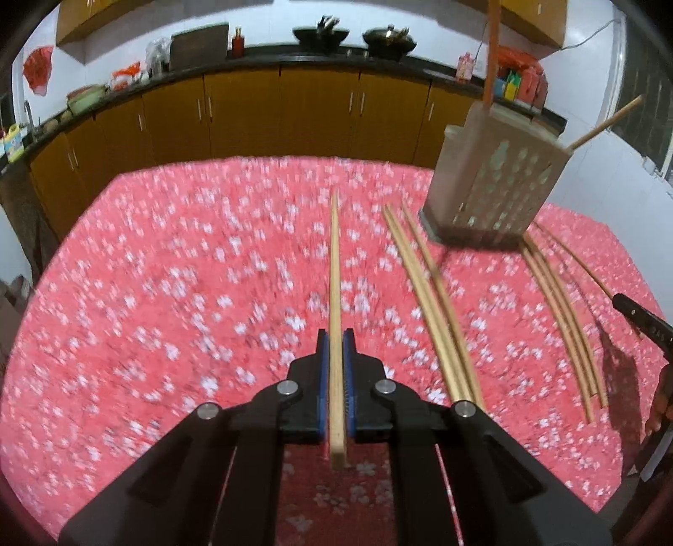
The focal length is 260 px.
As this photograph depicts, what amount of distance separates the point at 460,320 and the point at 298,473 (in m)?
0.162

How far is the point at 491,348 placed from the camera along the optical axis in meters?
0.172

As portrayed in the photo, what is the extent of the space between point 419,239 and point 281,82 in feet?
3.865

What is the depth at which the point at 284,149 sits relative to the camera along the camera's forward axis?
1241mm

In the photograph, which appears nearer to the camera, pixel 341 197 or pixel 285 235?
pixel 285 235

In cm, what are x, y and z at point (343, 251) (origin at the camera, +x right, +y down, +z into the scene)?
(0.7, -2.0, 22.7)

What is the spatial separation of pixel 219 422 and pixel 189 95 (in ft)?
4.699

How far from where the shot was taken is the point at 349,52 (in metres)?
1.007

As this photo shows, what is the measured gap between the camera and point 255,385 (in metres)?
0.143

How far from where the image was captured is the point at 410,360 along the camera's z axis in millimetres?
165

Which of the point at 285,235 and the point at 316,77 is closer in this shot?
the point at 285,235

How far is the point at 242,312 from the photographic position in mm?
176

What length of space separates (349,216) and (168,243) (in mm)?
187

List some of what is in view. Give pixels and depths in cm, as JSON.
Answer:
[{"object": "pale wooden chopstick", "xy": [334, 295], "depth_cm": 14.4}, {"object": "pink floral tablecloth", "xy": [168, 272], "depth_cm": 19.1}, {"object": "perforated beige utensil holder", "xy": [497, 184], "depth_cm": 19.3}]

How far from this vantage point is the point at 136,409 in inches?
4.51

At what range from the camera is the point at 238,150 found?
119.9cm

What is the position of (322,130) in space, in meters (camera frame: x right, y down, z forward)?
(-0.065, -0.738, 1.186)

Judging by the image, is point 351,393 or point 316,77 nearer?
point 351,393
